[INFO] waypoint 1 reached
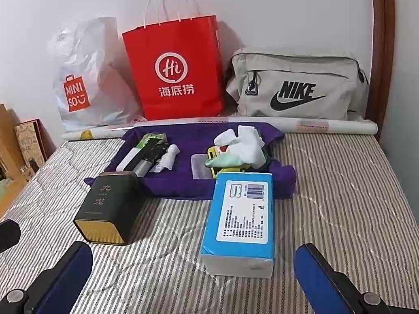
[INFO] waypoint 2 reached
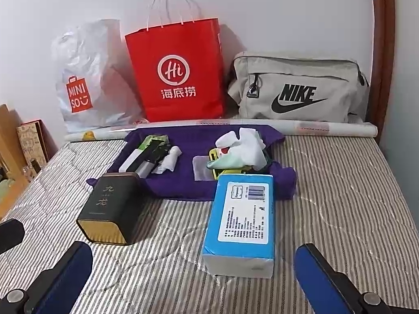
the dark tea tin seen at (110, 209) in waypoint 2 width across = 9.5 centimeters.
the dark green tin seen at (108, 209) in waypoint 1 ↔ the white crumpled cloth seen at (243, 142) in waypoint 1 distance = 25.6 centimeters.
